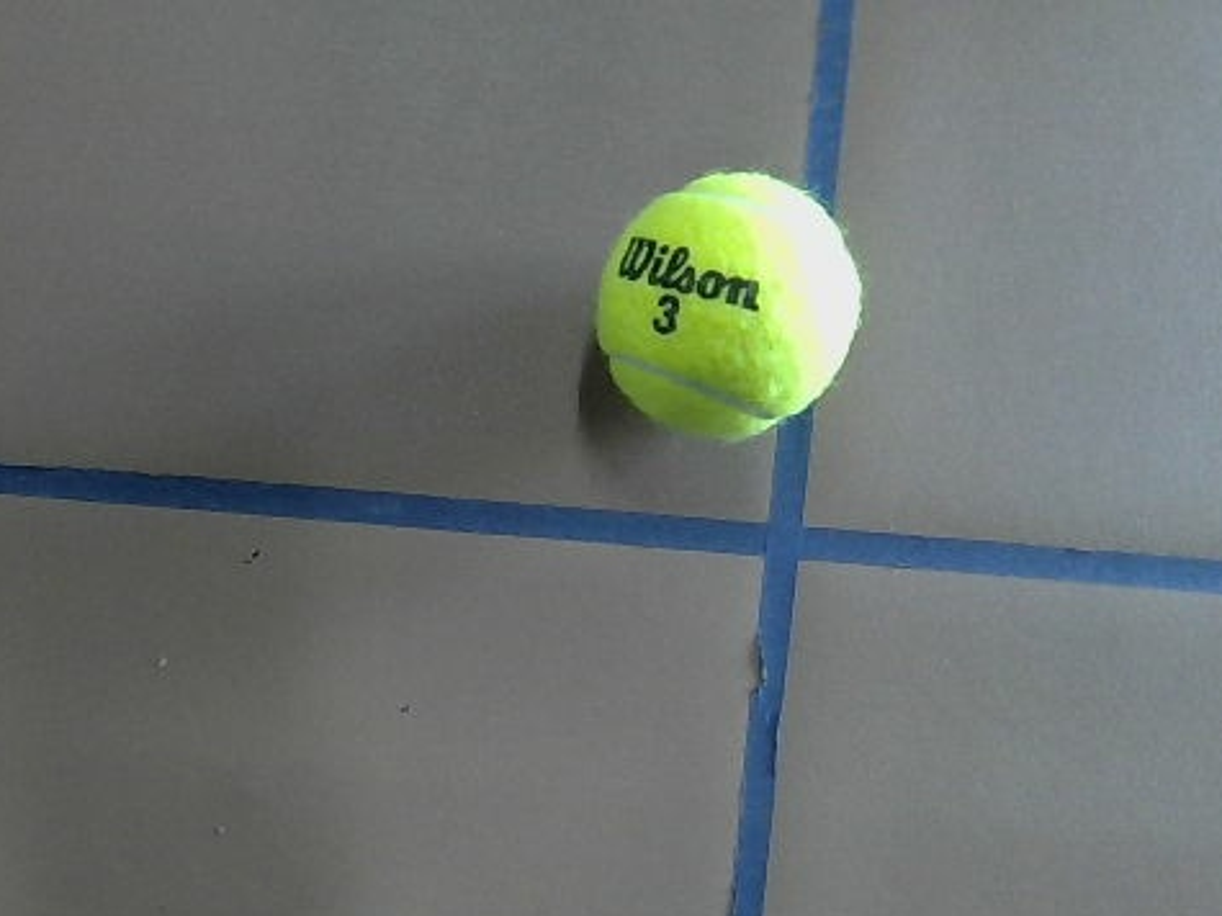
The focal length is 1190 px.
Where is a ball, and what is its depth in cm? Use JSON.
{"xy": [726, 307], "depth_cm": 29.1}
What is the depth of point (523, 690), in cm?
36.0
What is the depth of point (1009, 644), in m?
0.36
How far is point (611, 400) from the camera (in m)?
0.36
